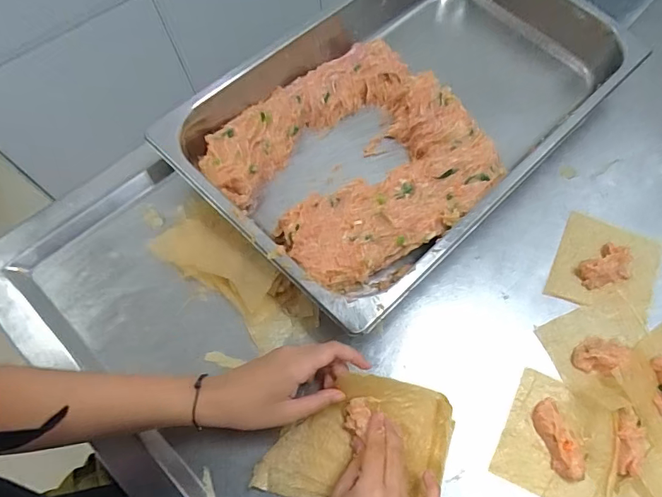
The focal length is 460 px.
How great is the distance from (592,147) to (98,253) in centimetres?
60.2

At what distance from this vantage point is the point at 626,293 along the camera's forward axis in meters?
0.473

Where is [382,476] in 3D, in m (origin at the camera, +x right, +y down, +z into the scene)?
(0.042, 0.187, 0.354)

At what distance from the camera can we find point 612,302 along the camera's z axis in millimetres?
471

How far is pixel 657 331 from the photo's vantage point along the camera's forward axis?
451mm

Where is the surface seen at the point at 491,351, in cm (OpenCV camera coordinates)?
(17.0, 10.9, 45.8)

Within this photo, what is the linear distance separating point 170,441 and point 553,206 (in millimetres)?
486

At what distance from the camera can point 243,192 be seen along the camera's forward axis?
53.5 cm

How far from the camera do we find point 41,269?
1.760 ft

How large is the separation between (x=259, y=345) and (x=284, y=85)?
0.324 meters

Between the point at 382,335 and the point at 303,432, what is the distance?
0.415ft

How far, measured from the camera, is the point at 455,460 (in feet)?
1.345

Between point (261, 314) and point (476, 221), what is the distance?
0.797ft

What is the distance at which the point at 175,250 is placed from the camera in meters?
0.533

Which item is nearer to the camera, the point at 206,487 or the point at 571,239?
the point at 206,487

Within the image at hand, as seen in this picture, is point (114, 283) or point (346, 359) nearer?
point (346, 359)

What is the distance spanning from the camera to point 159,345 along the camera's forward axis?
489 mm

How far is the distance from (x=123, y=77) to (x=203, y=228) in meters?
0.955

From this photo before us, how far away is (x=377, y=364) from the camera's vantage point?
46.1cm

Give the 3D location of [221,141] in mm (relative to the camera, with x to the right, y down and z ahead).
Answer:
(-120, -118, 558)
